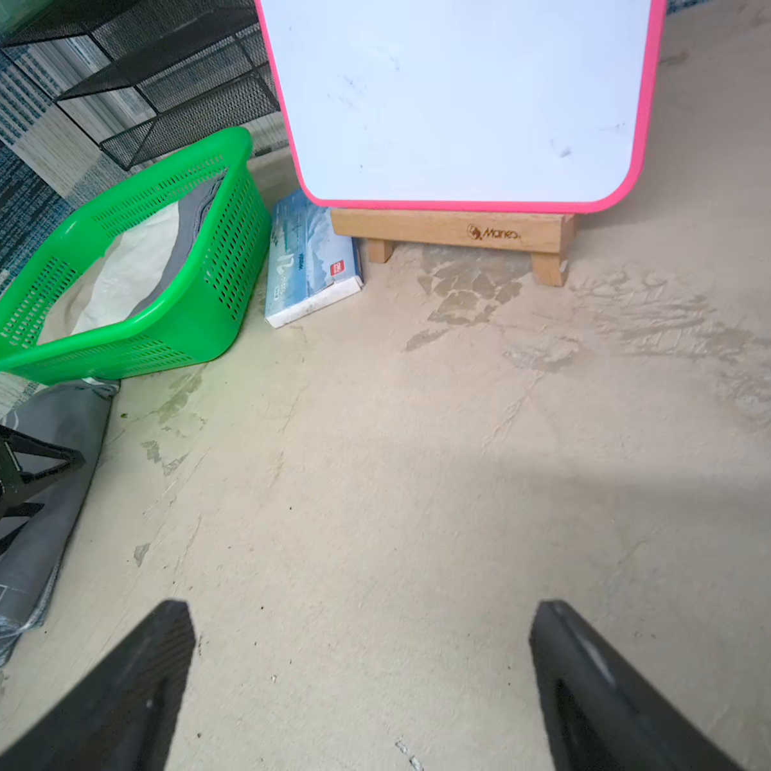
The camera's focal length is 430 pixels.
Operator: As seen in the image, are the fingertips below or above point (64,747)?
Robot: In the image, the fingertips are above point (64,747).
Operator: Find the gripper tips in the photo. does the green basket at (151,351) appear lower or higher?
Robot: The green basket at (151,351) is higher in the photo.
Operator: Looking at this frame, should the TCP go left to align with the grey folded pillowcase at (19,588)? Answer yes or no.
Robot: yes
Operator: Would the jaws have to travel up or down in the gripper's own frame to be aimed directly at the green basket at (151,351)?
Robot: In the gripper's own frame, the vertical direction toward the green basket at (151,351) is down.
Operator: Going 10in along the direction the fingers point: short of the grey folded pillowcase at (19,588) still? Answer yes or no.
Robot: no
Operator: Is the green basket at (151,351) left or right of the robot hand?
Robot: The answer is left.
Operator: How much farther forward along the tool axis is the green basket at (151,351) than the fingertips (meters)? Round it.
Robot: Close to 0.32m.
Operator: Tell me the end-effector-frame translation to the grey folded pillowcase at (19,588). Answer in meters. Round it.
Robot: You'd move 0.30m to the left, 0.23m down and 0.19m forward.
